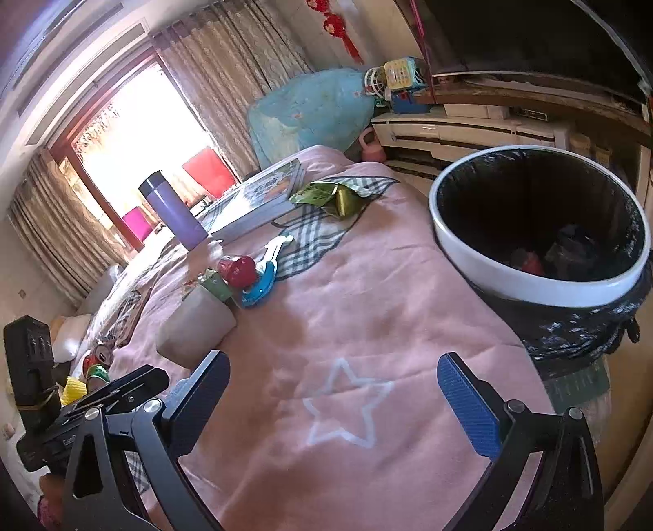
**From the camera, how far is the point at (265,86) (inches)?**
71.2

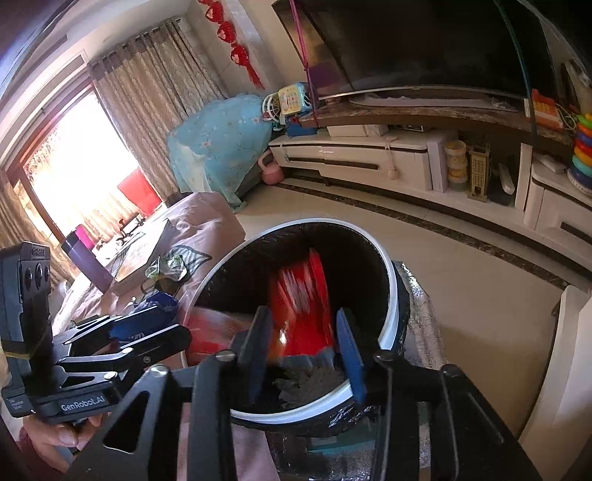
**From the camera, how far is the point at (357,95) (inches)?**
38.7

